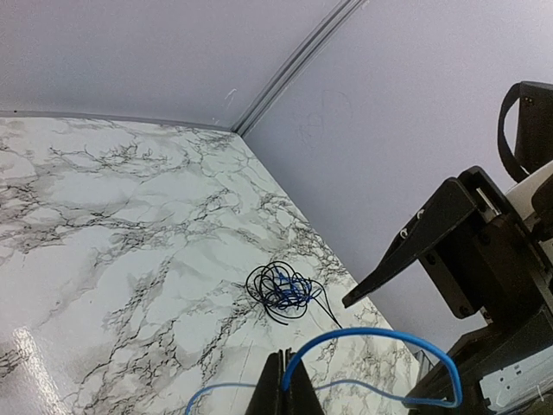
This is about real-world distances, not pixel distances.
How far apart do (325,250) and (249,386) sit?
362 mm

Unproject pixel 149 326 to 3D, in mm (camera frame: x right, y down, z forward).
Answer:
(-132, 113, 257)

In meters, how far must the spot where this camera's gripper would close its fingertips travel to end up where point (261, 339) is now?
0.269

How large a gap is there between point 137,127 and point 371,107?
1.558 feet

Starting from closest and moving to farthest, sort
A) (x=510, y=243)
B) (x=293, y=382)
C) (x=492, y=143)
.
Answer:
1. (x=293, y=382)
2. (x=510, y=243)
3. (x=492, y=143)

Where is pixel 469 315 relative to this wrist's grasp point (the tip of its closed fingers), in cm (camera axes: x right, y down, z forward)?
(11.2, 0.8, 5.0)

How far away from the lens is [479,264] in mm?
139

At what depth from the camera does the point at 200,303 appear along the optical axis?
1.048 feet

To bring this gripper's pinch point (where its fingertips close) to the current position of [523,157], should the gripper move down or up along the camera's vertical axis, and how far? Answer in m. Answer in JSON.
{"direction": "up", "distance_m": 0.091}

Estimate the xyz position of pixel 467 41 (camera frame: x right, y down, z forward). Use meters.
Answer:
(0.393, -0.362, 0.457)

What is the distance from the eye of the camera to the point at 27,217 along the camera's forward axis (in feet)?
0.740

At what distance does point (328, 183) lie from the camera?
2.174ft

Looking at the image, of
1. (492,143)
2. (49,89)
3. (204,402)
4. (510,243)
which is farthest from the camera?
(492,143)

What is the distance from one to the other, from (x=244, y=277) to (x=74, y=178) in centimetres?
26.3

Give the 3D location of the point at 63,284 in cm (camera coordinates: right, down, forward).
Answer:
(-20.8, 6.7, 21.9)

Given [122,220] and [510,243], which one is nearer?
[510,243]

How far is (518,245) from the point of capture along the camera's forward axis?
11.1 centimetres

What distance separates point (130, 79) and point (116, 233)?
11.03 inches

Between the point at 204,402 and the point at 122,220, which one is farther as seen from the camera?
the point at 122,220

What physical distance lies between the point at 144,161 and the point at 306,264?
32.5 centimetres

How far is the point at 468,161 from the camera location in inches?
19.74

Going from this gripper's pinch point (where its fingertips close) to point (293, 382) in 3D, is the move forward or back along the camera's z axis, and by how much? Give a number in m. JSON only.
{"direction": "back", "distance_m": 0.021}

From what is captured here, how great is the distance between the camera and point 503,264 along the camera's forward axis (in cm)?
11.6

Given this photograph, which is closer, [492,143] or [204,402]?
[204,402]

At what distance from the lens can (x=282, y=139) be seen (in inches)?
27.91

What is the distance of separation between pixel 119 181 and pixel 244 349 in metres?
0.271

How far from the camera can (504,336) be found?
0.106 m
